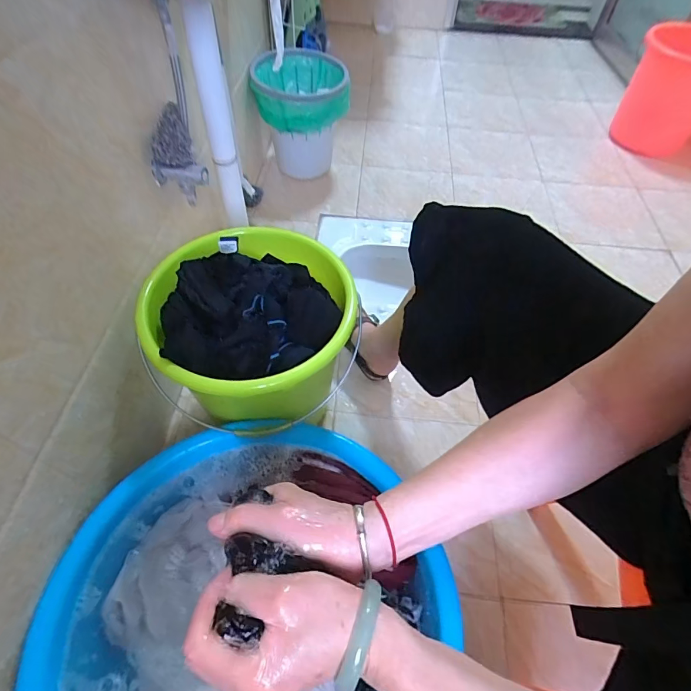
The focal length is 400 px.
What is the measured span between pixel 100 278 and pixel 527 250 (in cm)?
54.1

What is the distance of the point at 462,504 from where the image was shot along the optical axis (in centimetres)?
30.7

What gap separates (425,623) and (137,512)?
0.41 meters

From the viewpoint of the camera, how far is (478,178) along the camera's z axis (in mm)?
1207

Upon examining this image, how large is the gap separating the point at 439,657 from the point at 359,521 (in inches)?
3.64

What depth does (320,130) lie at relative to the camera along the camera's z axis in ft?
3.53

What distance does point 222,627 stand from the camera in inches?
9.48

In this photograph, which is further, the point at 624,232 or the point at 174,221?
the point at 624,232

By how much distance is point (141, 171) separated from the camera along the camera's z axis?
615mm

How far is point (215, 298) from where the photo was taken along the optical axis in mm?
579

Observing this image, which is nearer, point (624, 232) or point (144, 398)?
point (144, 398)

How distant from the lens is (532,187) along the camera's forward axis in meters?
1.20

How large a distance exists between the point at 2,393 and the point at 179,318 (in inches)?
8.35

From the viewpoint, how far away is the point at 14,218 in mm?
400

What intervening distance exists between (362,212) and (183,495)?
0.90m

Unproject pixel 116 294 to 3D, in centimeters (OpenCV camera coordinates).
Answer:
(-32.9, -7.3, 58.0)

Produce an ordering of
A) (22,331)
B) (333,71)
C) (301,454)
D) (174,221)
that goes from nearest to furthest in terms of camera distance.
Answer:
(22,331), (301,454), (174,221), (333,71)

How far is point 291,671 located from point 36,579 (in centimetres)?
41.0

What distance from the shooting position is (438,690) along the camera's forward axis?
235mm

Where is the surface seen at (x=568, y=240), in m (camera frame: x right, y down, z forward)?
(0.631, -0.299, 1.144)

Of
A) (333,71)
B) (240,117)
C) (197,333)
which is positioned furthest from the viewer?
(333,71)

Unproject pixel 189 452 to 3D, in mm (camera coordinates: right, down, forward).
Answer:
(-231, 159, 599)

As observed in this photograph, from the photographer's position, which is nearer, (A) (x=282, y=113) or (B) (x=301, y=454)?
(B) (x=301, y=454)
